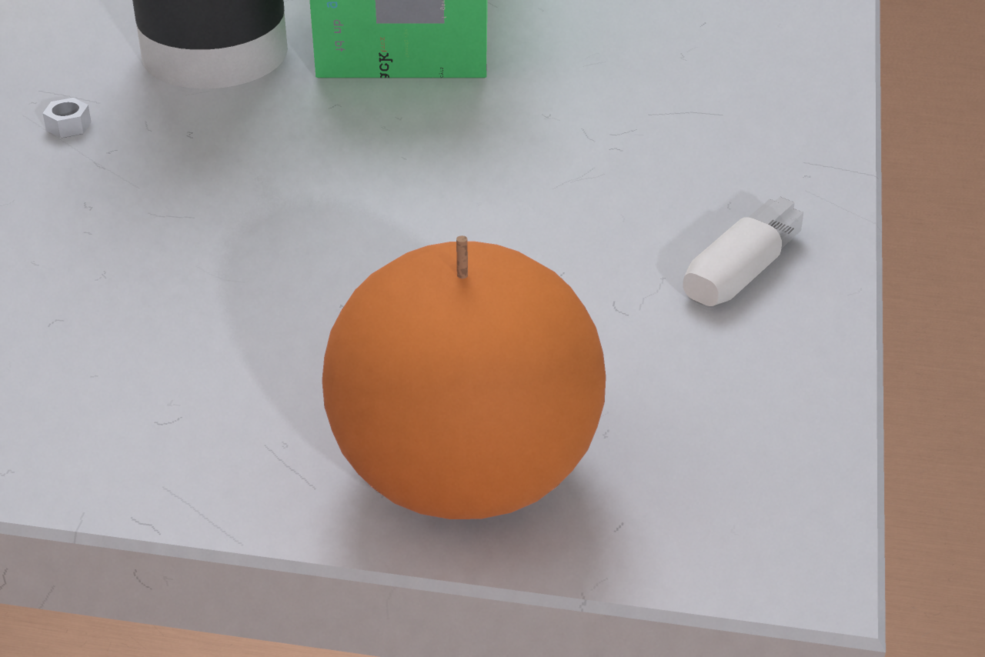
The nut near 67,118 sits 53 cm from the camera.
From the lens, the plug near 742,252 is about 46 cm away.
For the point at 585,378 versus the point at 470,17, the deeper object is the point at 470,17.
The camera's distance to the point at 569,309 comes out to 38 cm.
Measured from the camera, the point at 535,437 is 36 cm away.
The Euclidean distance from the nut near 67,118 to the plug near 742,252 measures 22 cm.
Of the pair the point at 589,493 and the point at 68,65, the one farther out is the point at 68,65.
